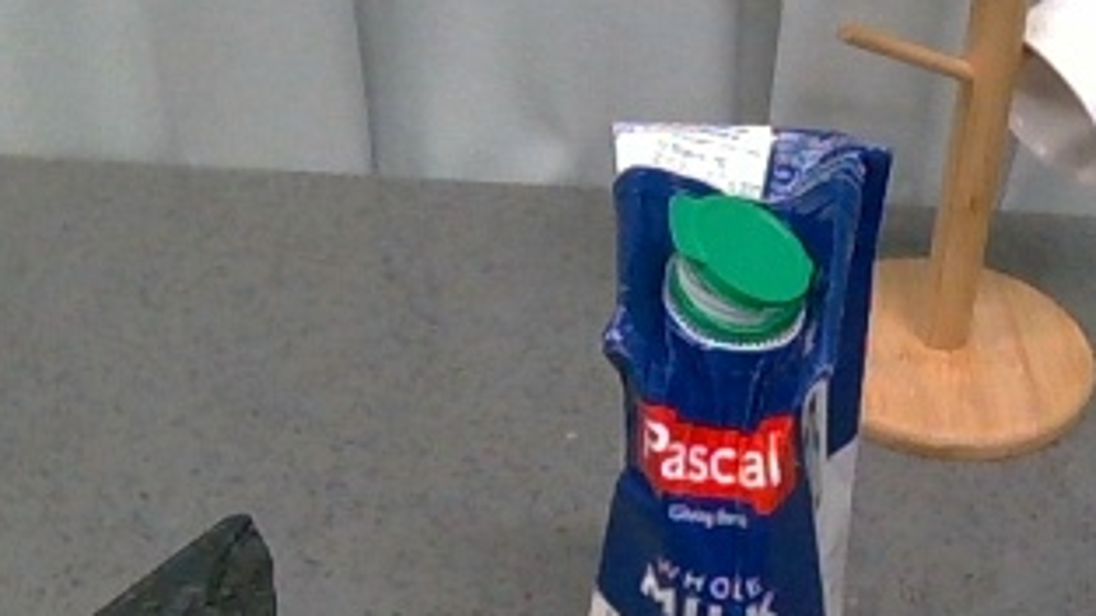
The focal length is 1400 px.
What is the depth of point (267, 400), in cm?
56.0
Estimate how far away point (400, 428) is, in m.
0.549
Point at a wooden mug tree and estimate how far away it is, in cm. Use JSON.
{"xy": [978, 365], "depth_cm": 58.5}
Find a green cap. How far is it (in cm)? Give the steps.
Position in the image: (737, 285)
Edge pixels: (735, 344), (742, 201)
Apparent span = sqrt((742 - 735)**2 + (344 - 201)**2) = 143 px
True span ~ 3.2 cm
Depth = focal length * true span / apparent span = 1400 * 3.2 / 143 = 31.3 cm
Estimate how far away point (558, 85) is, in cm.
68.9
